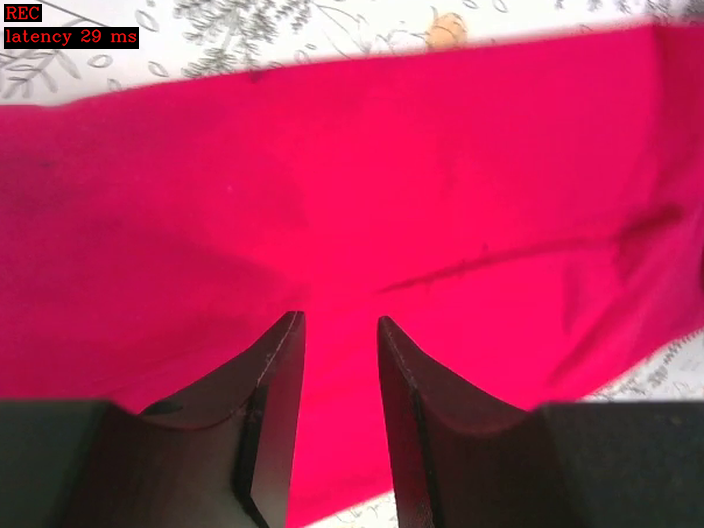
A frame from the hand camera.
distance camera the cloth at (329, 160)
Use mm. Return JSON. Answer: {"value_mm": 191}
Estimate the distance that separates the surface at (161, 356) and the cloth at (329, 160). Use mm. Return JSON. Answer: {"value_mm": 107}
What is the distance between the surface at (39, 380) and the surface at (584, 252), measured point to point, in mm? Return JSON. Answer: {"value_mm": 281}
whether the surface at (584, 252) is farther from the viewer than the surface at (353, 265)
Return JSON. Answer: {"value": true}
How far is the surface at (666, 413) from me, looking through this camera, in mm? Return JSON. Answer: {"value_mm": 34}
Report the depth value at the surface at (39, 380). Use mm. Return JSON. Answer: {"value_mm": 169}
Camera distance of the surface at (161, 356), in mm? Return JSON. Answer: {"value_mm": 188}
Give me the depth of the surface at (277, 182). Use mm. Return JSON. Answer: {"value_mm": 184}
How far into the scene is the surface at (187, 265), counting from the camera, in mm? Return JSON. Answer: {"value_mm": 181}
